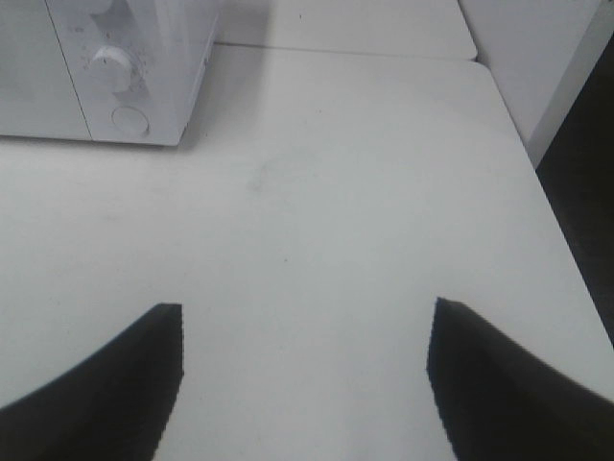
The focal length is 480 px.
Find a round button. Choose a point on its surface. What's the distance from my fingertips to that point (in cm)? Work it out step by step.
Where the fingertips would meet: at (307, 336), depth ~ 12.0 cm
Round button: at (130, 120), depth ~ 49.8 cm
Forward = object depth - fingertip depth = 49.8 - 12.0 = 37.8 cm
Right of the fingertips ~ -18.2 cm
Down from the fingertips ~ -12.6 cm
Straight-line distance = sqrt(forward**2 + right**2 + down**2) = sqrt(37.8**2 + (-18.2)**2 + (-12.6)**2) = 43.8 cm
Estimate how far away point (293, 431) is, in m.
0.34
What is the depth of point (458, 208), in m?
0.51
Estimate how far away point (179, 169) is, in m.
0.52
